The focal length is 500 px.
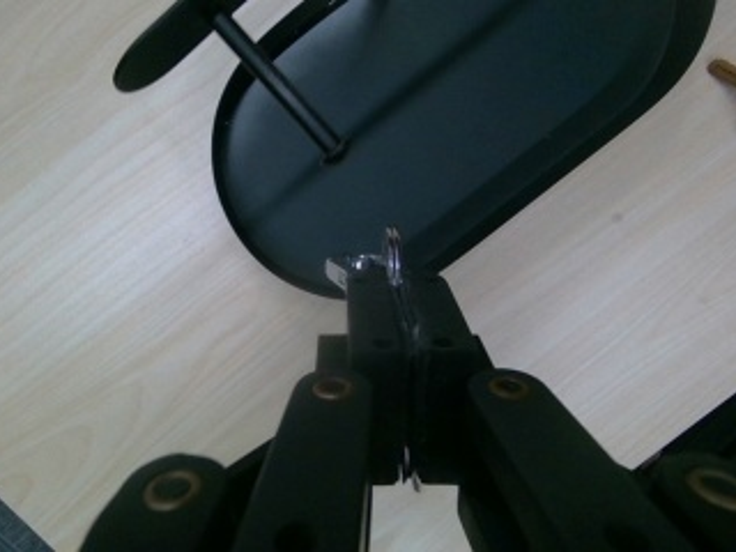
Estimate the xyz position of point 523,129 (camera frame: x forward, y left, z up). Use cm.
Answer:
(29.8, -9.1, 8.6)

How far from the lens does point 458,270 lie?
30.7cm

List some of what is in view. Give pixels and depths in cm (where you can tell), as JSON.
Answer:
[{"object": "small metal key ring", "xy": [392, 254]}, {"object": "black oval tray", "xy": [502, 104], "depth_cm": 29.4}]

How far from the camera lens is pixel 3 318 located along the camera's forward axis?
27.7 centimetres

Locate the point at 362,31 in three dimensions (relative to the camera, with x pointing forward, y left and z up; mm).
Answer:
(278, 4, 137)

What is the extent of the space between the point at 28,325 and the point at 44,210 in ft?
0.223

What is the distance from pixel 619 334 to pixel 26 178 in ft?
1.209

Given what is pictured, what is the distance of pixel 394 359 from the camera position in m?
0.083

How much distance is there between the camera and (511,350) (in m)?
0.319

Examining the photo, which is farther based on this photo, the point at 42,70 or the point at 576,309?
the point at 576,309

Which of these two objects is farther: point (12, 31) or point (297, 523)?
point (12, 31)

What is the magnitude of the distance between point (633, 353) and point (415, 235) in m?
0.165

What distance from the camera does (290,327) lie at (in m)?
0.298

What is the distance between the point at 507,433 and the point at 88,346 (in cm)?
28.8

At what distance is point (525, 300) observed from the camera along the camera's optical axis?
315mm

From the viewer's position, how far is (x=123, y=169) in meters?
0.274

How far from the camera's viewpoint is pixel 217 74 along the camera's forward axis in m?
0.273

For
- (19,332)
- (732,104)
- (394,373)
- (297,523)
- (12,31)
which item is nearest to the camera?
(297,523)
